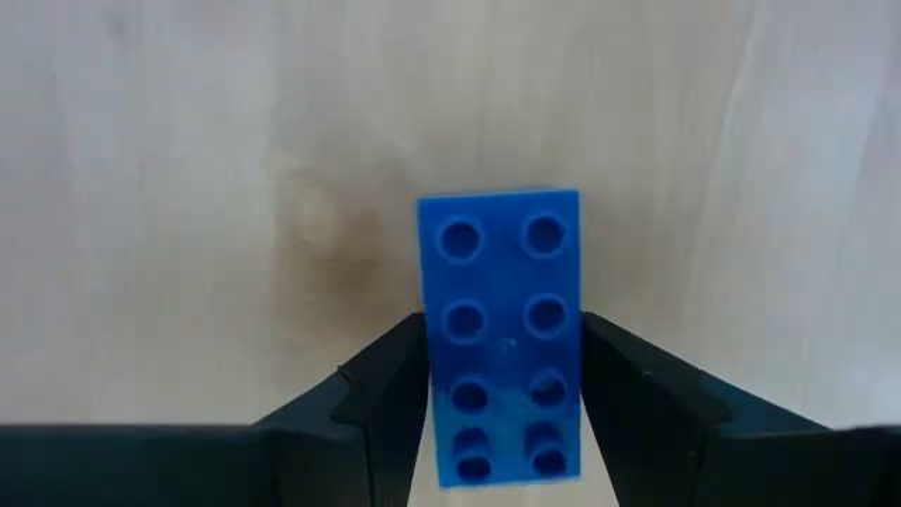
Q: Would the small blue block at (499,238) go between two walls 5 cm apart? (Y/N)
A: Y
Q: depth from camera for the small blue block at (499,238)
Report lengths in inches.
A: Looks like 3.6 in.
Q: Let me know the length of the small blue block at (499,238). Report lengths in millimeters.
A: Looks like 61 mm.
